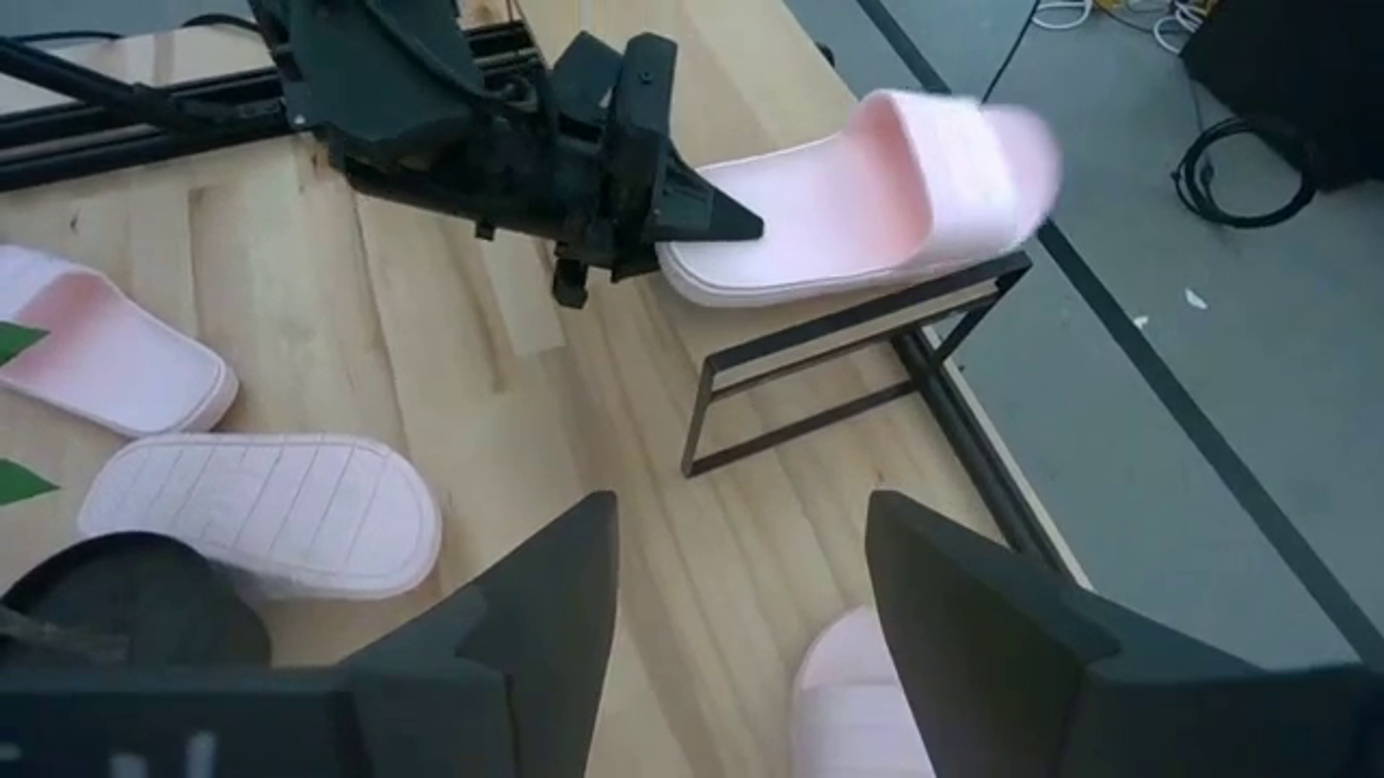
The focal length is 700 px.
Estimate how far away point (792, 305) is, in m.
0.38
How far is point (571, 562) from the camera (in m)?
0.08
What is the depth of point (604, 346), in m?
0.56
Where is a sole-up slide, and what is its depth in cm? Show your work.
Location: (305, 508)
Edges: (78, 516), (440, 516)
Size in pixels = 440 - 78 = 362 px
Real size ~ 22.6 cm
Distance = focal length * real size / size in pixels = 700 * 22.6 / 362 = 43.7 cm
